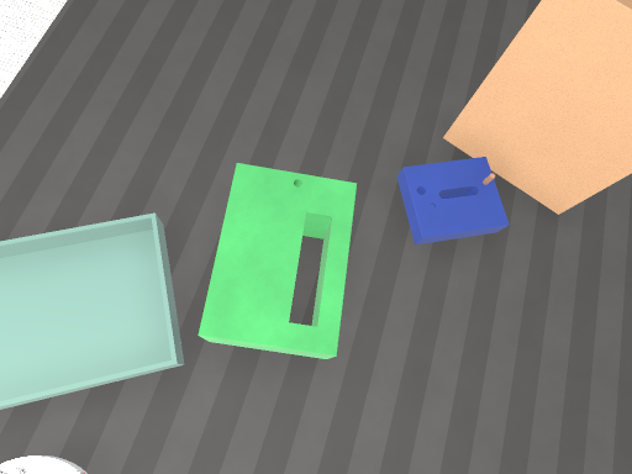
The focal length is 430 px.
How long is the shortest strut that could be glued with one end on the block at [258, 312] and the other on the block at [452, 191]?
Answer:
7.3cm.
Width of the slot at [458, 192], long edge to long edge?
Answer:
1.1cm.
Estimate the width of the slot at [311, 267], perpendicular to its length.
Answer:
2.7cm.
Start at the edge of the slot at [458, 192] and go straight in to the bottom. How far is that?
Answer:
2.0cm.
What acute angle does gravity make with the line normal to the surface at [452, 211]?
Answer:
0°.
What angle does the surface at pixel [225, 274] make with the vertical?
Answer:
90°.
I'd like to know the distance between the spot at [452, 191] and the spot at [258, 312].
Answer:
27.8cm.
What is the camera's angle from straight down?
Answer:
19°.
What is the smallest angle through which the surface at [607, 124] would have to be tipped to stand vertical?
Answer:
0°.
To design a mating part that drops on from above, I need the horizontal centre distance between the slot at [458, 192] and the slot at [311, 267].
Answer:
20.8cm.
